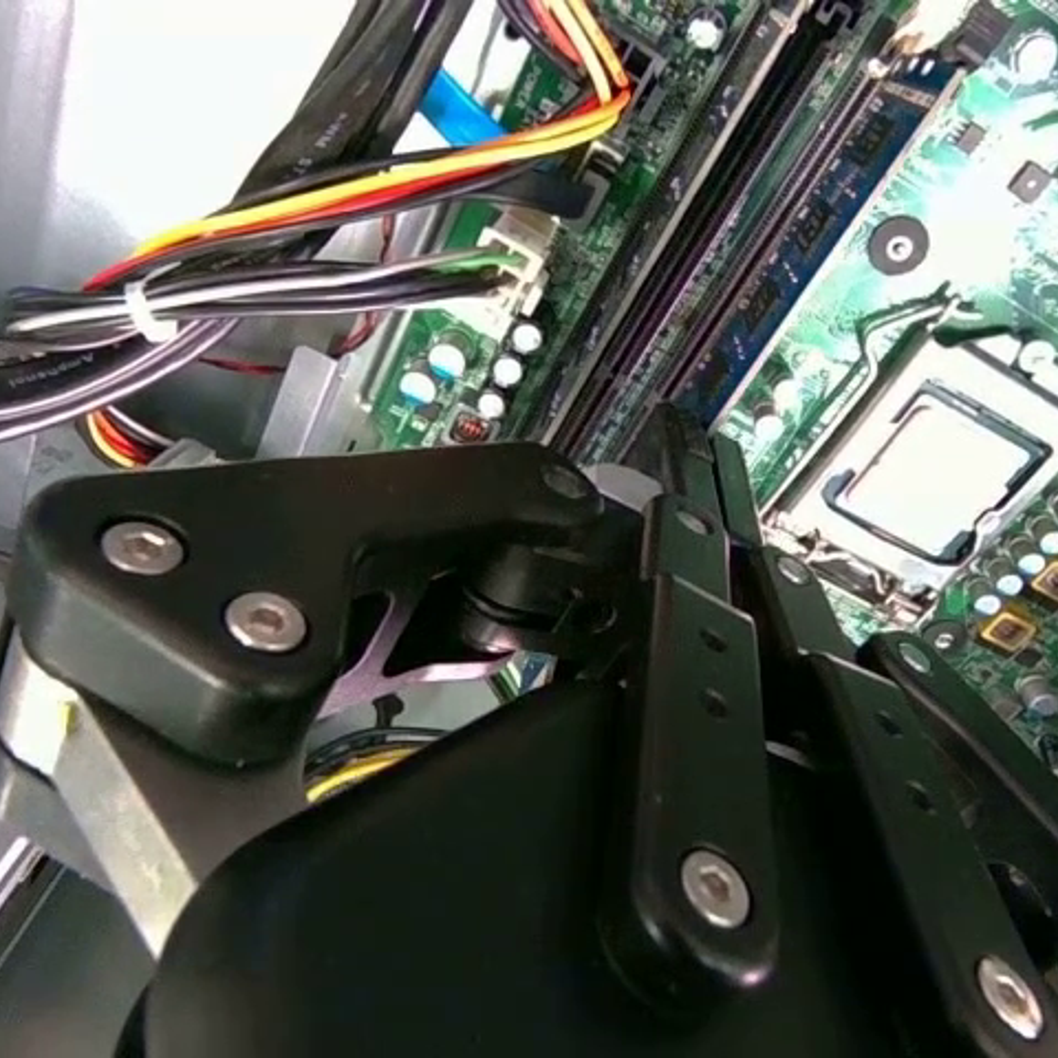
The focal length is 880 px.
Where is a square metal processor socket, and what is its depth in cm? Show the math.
Pixel: (937, 457)
Endpoints: (854, 559), (1012, 369)
Size in the image = sqrt((1012 - 854)^2 + (559 - 369)^2) = 247 px
Actual size ≈ 5.6 cm
Depth = focal length * actual size / size in the image = 880 * 5.6 / 247 = 20.0 cm
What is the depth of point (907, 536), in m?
0.208
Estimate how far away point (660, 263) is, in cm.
17.5
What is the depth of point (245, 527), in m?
0.084
